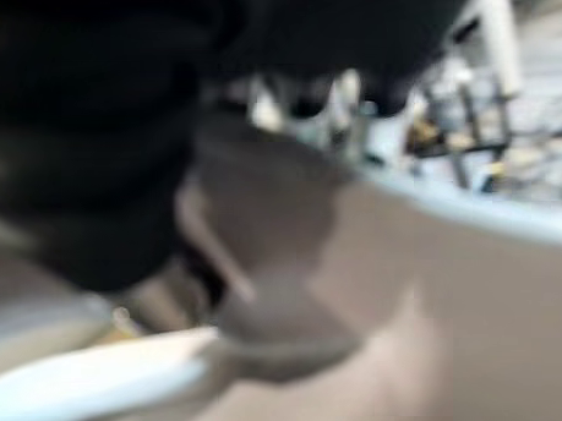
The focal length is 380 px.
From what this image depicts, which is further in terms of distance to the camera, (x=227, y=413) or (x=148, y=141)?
(x=227, y=413)

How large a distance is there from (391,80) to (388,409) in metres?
0.077

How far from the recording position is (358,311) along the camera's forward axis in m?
0.098

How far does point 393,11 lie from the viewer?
0.251 ft

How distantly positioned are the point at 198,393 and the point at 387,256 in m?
0.063

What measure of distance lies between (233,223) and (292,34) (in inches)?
1.90

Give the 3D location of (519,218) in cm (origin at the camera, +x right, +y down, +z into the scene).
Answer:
(5.2, 0.2, 8.6)

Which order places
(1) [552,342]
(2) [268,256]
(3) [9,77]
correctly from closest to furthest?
(3) [9,77]
(1) [552,342]
(2) [268,256]

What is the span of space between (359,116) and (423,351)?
0.068m

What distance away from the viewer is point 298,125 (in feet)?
0.391

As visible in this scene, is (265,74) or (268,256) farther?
(268,256)

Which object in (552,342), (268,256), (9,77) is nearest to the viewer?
(9,77)

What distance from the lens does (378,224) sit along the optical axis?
9.4 cm

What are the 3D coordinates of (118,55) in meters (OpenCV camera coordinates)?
(-0.021, -0.020, 0.053)

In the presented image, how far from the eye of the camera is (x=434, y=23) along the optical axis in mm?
81

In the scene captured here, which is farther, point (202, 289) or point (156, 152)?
point (202, 289)

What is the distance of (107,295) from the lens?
81 millimetres

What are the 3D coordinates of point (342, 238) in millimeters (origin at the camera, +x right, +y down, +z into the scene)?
(15, 7, 97)

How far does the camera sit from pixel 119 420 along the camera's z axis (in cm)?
9.7

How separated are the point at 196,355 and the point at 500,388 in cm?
8.0

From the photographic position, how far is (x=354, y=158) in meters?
0.129

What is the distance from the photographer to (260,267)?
0.343 ft
